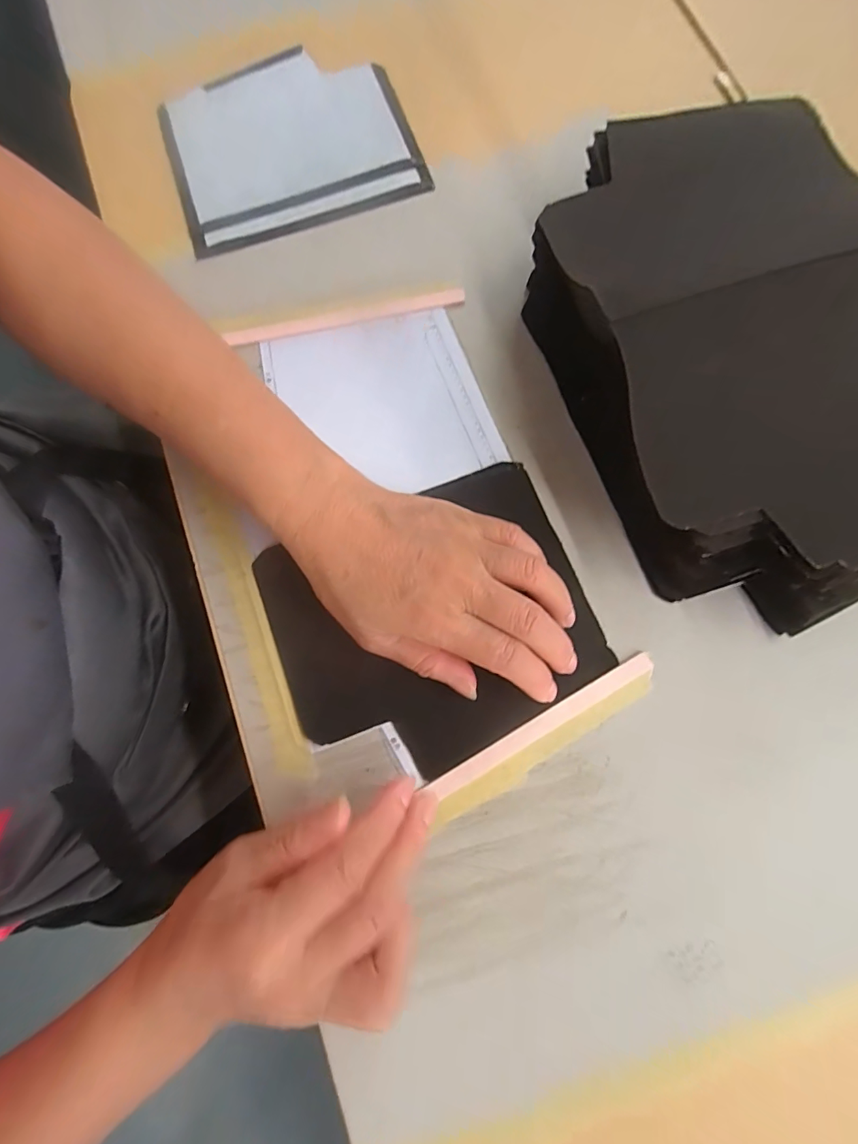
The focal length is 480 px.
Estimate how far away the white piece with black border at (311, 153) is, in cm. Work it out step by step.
Opposite edges: (174, 180), (402, 110)
True span: about 17.2 cm
Span in pixels = sqrt((402 - 174)^2 + (180 - 110)^2) = 239 px
Depth = focal length * true span / span in pixels = 480 * 17.2 / 239 = 34.5 cm
